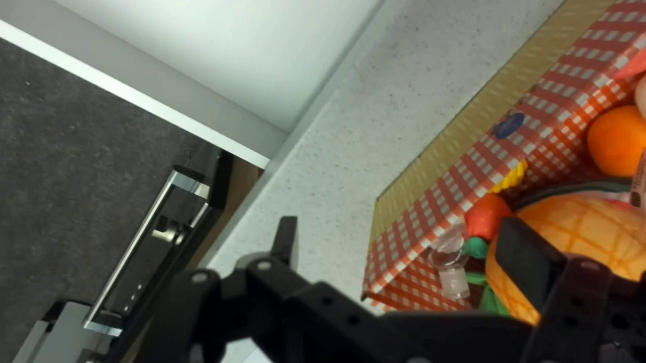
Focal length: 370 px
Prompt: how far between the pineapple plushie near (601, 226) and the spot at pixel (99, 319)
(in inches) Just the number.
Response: 32.5

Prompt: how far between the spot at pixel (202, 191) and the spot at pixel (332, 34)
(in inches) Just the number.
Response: 14.1

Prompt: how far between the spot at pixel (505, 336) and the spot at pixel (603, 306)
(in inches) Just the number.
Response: 1.0

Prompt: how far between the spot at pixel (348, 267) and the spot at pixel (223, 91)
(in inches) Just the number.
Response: 9.2

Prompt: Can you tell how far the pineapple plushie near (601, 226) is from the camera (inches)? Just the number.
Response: 8.1

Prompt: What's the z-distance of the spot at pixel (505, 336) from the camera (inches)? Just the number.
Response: 3.5

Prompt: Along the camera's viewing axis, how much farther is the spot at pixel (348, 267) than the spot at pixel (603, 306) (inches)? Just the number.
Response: 10.1

